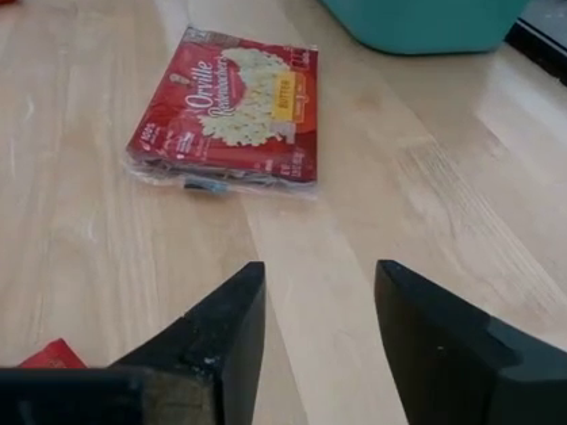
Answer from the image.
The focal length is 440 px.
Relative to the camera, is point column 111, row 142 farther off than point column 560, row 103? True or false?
false
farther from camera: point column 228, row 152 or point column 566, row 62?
point column 566, row 62
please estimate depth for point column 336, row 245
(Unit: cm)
around 21.9 cm
